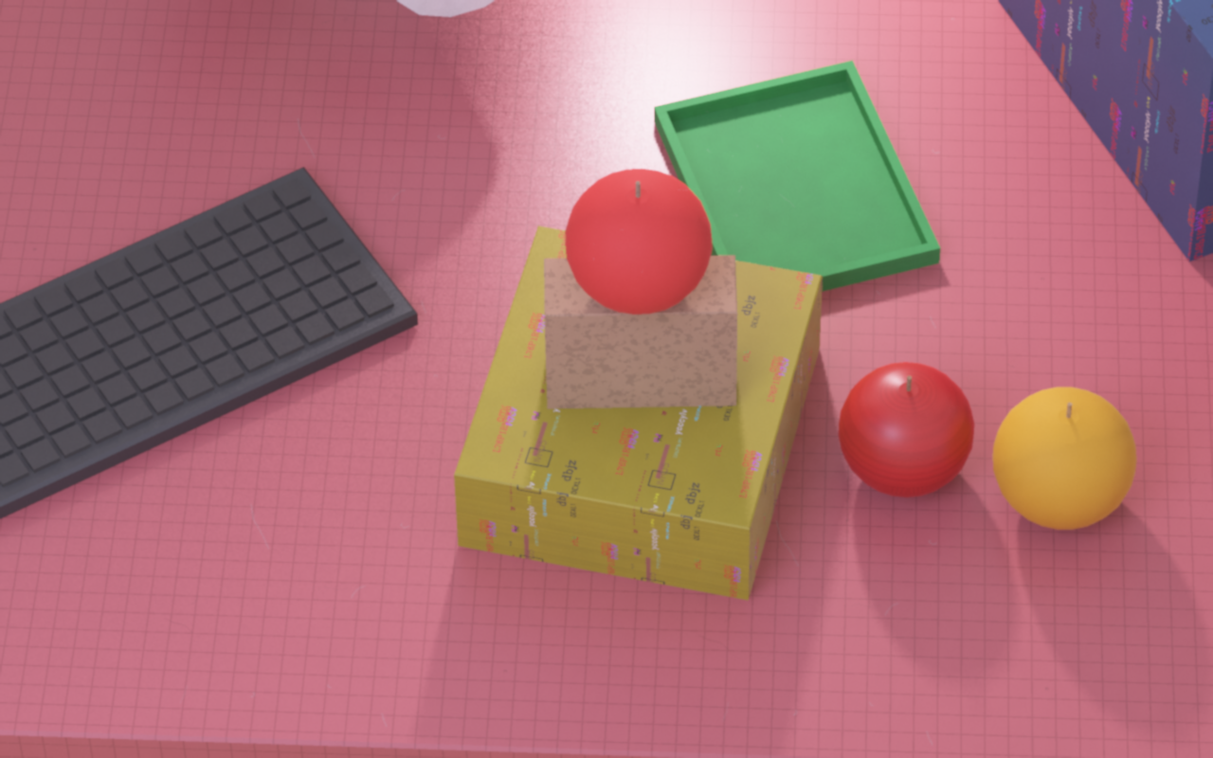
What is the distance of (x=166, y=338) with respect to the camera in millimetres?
2713

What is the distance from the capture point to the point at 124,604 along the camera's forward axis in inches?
103.03

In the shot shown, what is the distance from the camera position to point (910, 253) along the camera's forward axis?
9.030ft

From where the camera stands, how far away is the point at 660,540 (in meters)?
2.59

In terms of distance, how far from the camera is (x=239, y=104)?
2.85 m

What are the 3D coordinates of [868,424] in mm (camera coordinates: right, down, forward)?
(140, 24, 2616)

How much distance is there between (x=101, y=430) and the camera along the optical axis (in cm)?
267.2

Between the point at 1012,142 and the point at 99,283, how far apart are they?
1.742 feet

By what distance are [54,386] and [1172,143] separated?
0.63m

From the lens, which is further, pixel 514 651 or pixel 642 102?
pixel 642 102

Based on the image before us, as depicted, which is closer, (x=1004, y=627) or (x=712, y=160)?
(x=1004, y=627)

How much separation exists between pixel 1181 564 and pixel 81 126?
2.275ft

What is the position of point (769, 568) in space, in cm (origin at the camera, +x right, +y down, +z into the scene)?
(8.8, 10.1, 262.7)

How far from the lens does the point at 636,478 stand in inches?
101.87

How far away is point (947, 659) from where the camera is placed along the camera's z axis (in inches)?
101.85

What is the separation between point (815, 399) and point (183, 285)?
36.0cm
